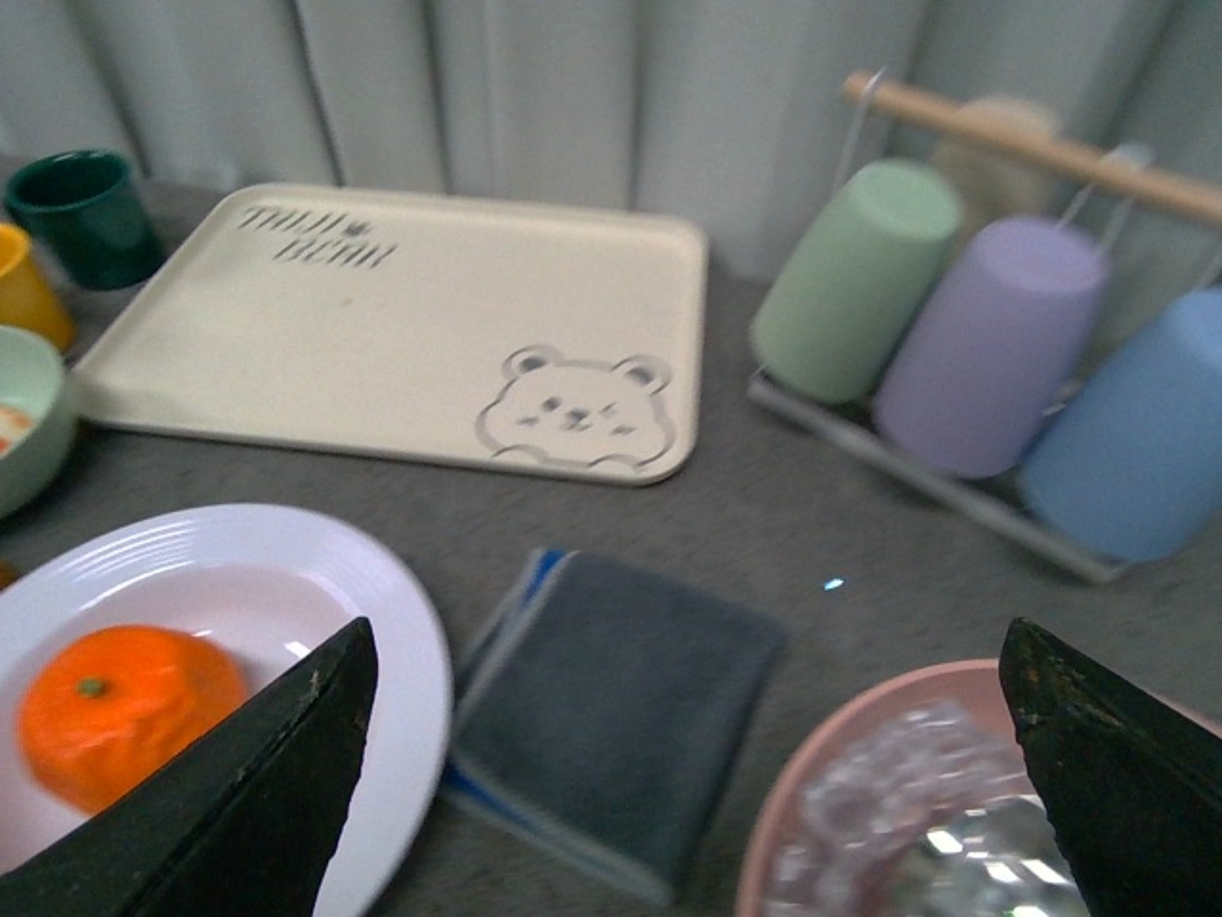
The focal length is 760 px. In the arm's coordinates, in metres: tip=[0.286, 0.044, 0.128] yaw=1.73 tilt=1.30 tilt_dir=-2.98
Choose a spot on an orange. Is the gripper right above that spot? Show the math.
Orange: pixel (134, 692)
Where the gripper would land: below the image
Error right in the image: about -0.188 m
Error up in the image: about 0.084 m
Image right, in the arm's axes = (cos(yaw), sin(yaw)) = (cos(1.73), sin(1.73)) = (-0.159, 0.987)
Image up, in the arm's axes = (-sin(yaw), cos(yaw)) = (-0.987, -0.159)
Move = error right * image right + error up * image up = -0.188 * (-0.159, 0.987) + 0.084 * (-0.987, -0.159) = (-0.053, -0.199) m
Goal = tip + move = (0.286, 0.044) + (-0.053, -0.199) = (0.233, -0.155) m
Distance to move = sqrt((-0.053)^2 + (-0.199)^2) = 0.206 m
Lined up (within 0.02 m)? 0.206 >= 0.02, so no
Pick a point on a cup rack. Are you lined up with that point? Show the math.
Cup rack: pixel (990, 501)
Where the gripper would land: below the image
Error right in the image: about 0.202 m
Error up in the image: about 0.227 m
Image right, in the arm's axes = (cos(yaw), sin(yaw)) = (cos(1.73), sin(1.73)) = (-0.159, 0.987)
Image up, in the arm's axes = (-sin(yaw), cos(yaw)) = (-0.987, -0.159)
Move = error right * image right + error up * image up = 0.202 * (-0.159, 0.987) + 0.227 * (-0.987, -0.159) = (-0.256, 0.163) m
Goal = tip + move = (0.286, 0.044) + (-0.256, 0.163) = (0.030, 0.207) m
Distance to move = sqrt((-0.256)^2 + 0.163^2) = 0.303 m
Lined up (within 0.02 m)? 0.303 >= 0.02, so no
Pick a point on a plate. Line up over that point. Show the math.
Plate: pixel (260, 577)
Where the gripper would land: below the image
Error right in the image: about -0.177 m
Error up in the image: about 0.163 m
Image right, in the arm's axes = (cos(yaw), sin(yaw)) = (cos(1.73), sin(1.73)) = (-0.159, 0.987)
Image up, in the arm's axes = (-sin(yaw), cos(yaw)) = (-0.987, -0.159)
Move = error right * image right + error up * image up = -0.177 * (-0.159, 0.987) + 0.163 * (-0.987, -0.159) = (-0.133, -0.201) m
Goal = tip + move = (0.286, 0.044) + (-0.133, -0.201) = (0.153, -0.157) m
Distance to move = sqrt((-0.133)^2 + (-0.201)^2) = 0.241 m
Lined up to begin with (within 0.02 m)? 0.241 >= 0.02, so no
